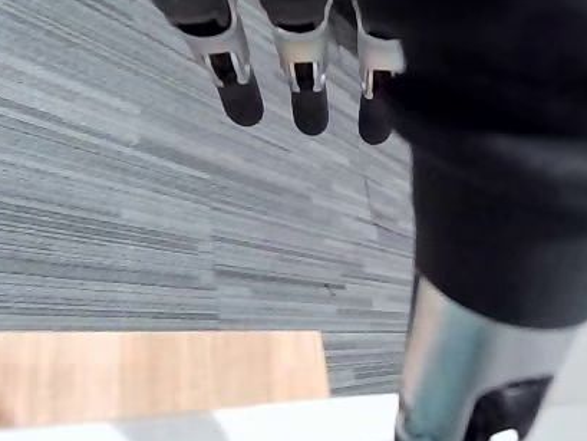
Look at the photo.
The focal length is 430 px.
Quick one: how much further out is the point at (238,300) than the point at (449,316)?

About 0.861 metres

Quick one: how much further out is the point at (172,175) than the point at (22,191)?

About 0.179 metres

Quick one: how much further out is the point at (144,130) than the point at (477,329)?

About 0.867 metres

